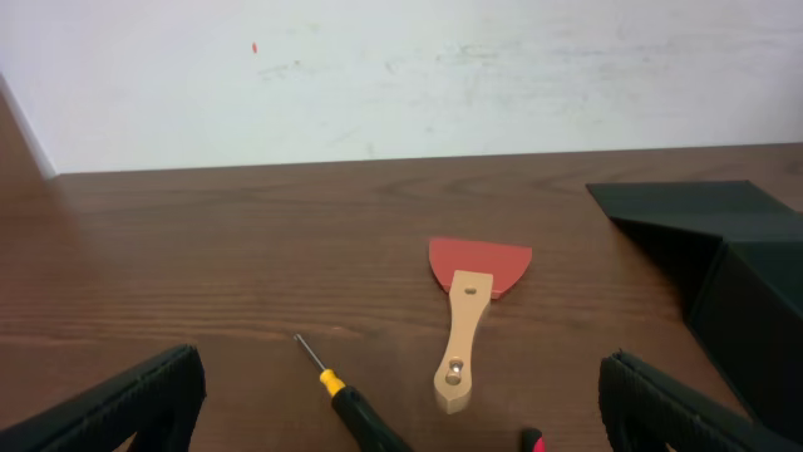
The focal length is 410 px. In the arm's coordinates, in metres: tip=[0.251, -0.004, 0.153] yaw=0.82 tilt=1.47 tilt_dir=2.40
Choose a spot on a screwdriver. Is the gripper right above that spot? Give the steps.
Screwdriver: at (360, 427)
Spot straight below the gripper: below the picture
Offset right in the picture: about -0.033 m
Offset up in the picture: about 0.080 m
Picture right, in the arm's axes = (cos(yaw), sin(yaw)) = (cos(0.82), sin(0.82)) = (0.682, 0.731)
Picture up, in the arm's axes = (-sin(yaw), cos(yaw)) = (-0.731, 0.682)
Move = offset right * picture right + offset up * picture up = -0.033 * (0.682, 0.731) + 0.080 * (-0.731, 0.682) = (-0.081, 0.030) m
Target = tip + move = (0.251, -0.004) + (-0.081, 0.030) = (0.170, 0.026) m
Distance to move = sqrt((-0.081)^2 + 0.030^2) = 0.086 m
Lined up (within 0.02 m)? 0.086 >= 0.02, so no
